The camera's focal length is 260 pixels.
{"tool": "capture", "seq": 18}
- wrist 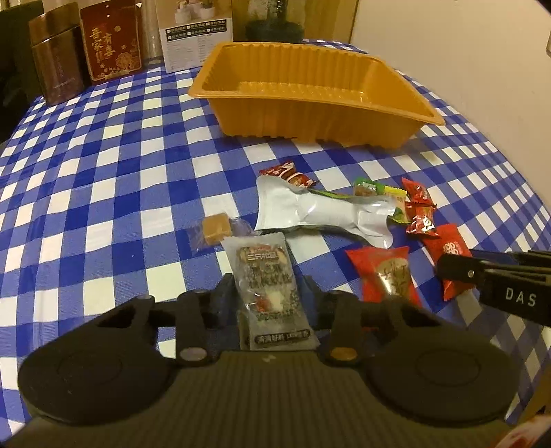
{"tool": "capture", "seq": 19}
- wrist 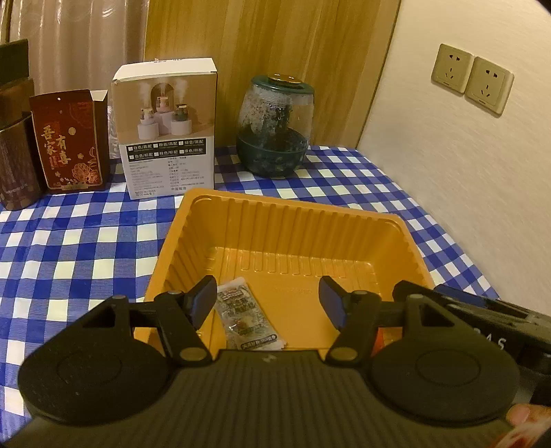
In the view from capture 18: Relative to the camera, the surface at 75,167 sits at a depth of 23cm.
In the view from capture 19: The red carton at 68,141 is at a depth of 27cm.
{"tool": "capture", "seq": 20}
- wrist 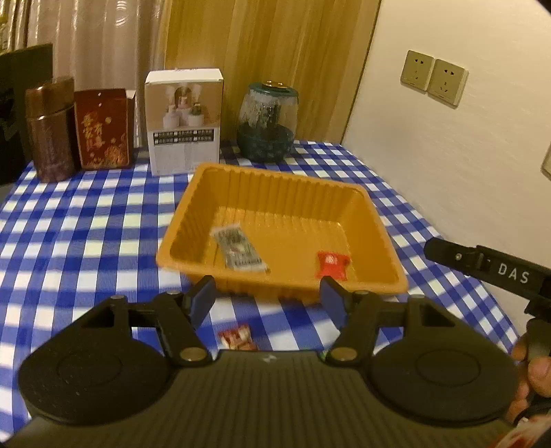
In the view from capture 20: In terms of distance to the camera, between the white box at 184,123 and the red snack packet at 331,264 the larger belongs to the white box.
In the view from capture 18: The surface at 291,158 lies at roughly 26cm from the camera.
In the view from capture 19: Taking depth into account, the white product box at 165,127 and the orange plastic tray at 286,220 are 19cm apart.
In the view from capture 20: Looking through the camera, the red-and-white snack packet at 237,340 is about 24cm away.
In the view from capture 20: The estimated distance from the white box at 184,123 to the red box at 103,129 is 16cm.
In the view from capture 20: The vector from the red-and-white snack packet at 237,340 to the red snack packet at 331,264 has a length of 15cm.
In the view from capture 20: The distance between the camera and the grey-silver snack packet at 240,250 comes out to 32cm.
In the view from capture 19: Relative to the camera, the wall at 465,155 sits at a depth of 36cm.
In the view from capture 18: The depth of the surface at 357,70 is 36cm.
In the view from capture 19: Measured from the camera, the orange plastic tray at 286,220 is 30cm away.
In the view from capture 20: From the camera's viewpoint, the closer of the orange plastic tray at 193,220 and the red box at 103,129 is the orange plastic tray.
